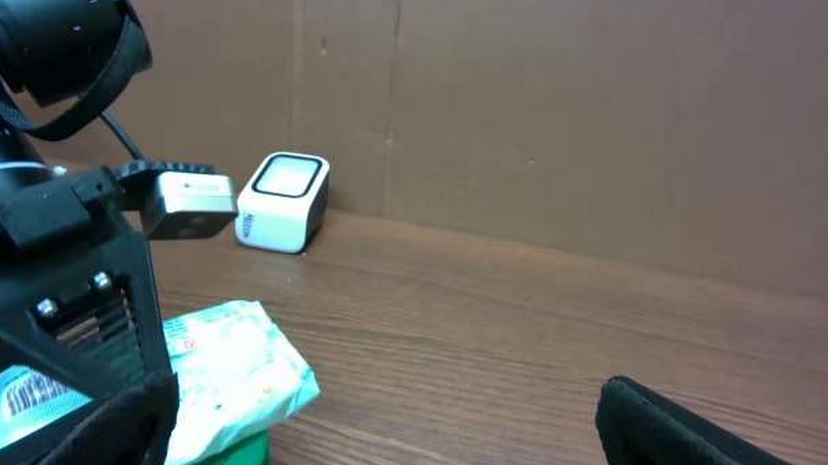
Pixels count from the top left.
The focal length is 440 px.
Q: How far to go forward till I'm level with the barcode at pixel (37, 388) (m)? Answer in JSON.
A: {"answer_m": 0.065}
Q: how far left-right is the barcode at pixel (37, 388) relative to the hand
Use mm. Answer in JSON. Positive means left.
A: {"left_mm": 145}
